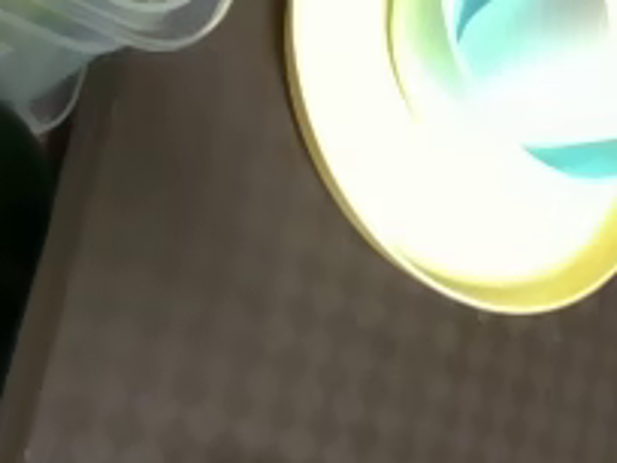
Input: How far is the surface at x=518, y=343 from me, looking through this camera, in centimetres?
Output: Close to 39.0 centimetres.
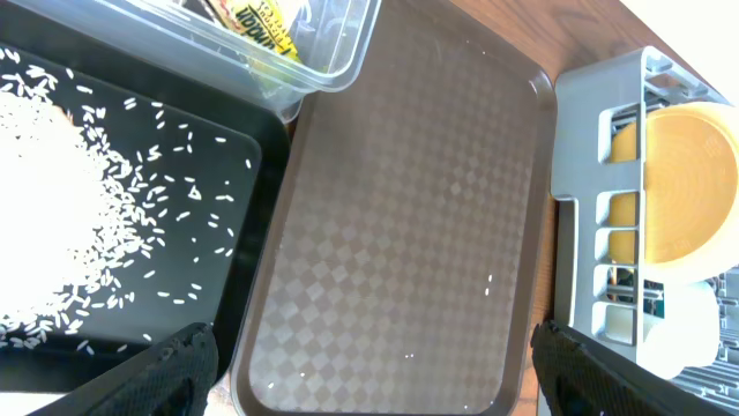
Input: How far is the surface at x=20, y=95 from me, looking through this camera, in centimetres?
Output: Close to 22.0 centimetres.
